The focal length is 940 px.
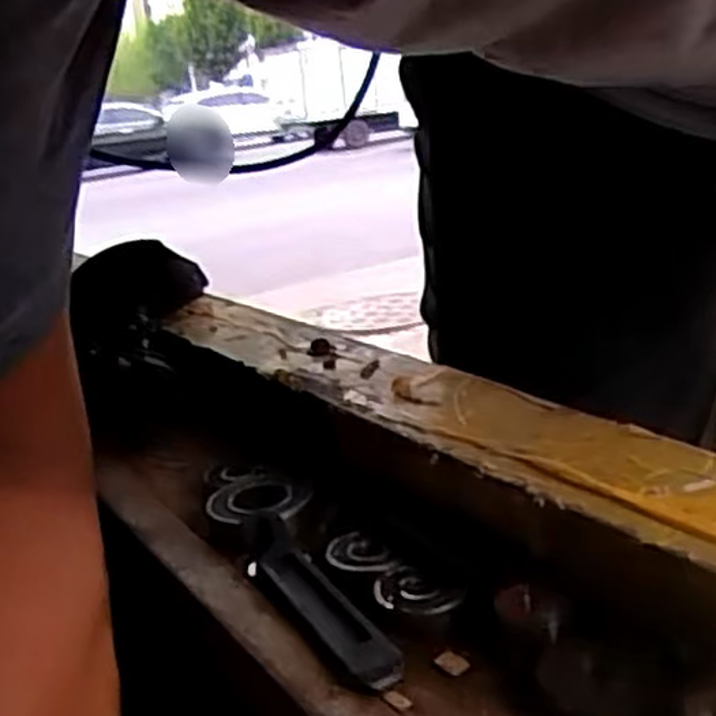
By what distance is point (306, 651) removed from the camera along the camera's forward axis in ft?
0.877

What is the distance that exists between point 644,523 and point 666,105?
0.919 ft

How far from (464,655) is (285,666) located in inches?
2.01

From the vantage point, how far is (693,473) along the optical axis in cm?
26.3

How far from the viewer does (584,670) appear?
232mm

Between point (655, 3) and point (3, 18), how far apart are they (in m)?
0.170

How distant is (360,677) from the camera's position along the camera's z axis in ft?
0.823

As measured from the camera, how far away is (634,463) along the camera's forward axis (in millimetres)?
275

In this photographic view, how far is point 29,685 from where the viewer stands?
25.1 centimetres

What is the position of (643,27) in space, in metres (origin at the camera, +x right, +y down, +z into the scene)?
(0.082, -0.094, 0.279)

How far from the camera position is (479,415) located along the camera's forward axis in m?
0.325

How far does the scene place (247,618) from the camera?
0.287 meters

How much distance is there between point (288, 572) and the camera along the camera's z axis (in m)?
0.306

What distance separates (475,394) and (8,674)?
18.3 centimetres

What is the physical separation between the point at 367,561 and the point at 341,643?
0.043 metres

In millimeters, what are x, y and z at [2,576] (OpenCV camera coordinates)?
(-99, 61, 256)

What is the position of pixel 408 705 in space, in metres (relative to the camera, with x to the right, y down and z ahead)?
(0.013, 0.092, 0.241)

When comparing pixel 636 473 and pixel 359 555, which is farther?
pixel 359 555

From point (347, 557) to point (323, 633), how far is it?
40 millimetres
